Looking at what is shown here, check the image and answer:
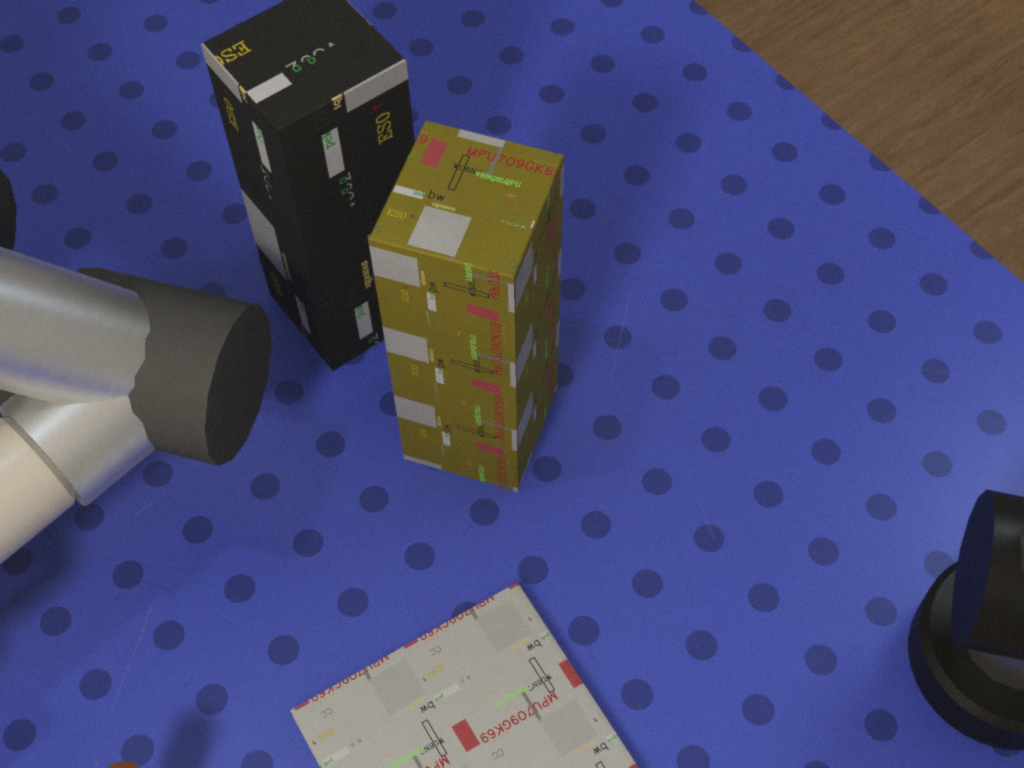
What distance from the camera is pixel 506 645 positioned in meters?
0.75

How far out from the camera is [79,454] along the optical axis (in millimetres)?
661

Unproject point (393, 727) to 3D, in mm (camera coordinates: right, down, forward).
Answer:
(-60, 175, 730)

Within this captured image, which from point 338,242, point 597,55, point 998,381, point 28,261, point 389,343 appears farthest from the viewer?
point 597,55

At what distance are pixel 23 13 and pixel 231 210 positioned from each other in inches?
9.55

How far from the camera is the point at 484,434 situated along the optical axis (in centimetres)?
76.4

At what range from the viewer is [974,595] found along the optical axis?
0.66 m

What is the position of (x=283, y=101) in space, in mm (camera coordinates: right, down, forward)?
(-108, -134, 678)

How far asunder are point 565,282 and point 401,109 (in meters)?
0.20

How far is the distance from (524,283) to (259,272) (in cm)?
28.6

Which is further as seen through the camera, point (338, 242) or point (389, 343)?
point (338, 242)

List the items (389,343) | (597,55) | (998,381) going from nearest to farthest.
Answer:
(389,343) < (998,381) < (597,55)

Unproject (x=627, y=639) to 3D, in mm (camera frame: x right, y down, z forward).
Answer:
(62, 137, 765)

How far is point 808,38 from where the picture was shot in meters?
2.20

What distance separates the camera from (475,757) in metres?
0.72

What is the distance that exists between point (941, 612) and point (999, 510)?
99mm

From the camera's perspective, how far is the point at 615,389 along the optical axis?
84.5 centimetres

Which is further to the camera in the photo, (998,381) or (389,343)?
(998,381)

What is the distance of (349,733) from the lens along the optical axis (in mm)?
729

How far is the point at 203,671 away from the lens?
0.76 metres

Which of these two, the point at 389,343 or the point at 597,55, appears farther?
the point at 597,55

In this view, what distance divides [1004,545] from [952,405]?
0.21 meters

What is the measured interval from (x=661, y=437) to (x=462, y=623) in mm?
164
